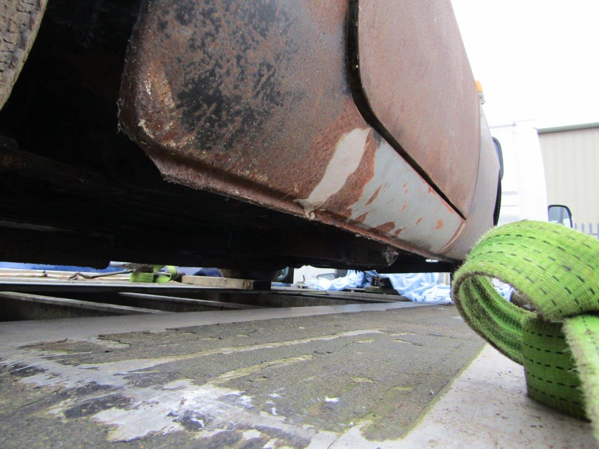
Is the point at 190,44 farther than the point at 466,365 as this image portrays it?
No

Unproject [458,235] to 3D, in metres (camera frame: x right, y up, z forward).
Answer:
(0.85, -0.06, 2.09)

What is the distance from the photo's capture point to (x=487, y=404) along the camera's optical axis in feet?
2.24

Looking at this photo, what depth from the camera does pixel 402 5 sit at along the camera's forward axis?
1.00m

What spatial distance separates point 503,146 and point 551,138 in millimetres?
7545

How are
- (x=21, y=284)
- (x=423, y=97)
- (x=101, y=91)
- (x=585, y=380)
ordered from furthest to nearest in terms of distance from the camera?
(x=21, y=284), (x=423, y=97), (x=101, y=91), (x=585, y=380)

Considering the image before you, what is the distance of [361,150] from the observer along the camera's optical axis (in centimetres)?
102

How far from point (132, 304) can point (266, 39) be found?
6.18 ft

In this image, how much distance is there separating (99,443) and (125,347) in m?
0.47

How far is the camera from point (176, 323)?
125 centimetres

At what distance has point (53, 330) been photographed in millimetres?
1021

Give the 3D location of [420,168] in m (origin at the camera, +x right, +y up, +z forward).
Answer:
(0.40, 0.19, 1.31)

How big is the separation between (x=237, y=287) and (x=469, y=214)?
212 centimetres

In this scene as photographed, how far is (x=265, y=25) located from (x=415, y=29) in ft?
1.94

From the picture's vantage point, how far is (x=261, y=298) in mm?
2756

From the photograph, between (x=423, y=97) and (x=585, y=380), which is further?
(x=423, y=97)

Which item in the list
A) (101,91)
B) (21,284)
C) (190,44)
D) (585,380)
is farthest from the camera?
(21,284)

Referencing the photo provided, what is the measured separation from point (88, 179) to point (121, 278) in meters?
4.42

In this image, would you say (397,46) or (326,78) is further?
(397,46)

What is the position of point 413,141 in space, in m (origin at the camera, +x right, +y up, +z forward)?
(0.35, 0.25, 1.20)

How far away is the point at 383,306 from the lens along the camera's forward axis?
2.56 meters

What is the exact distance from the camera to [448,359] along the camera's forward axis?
1010mm

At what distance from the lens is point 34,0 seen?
456 mm
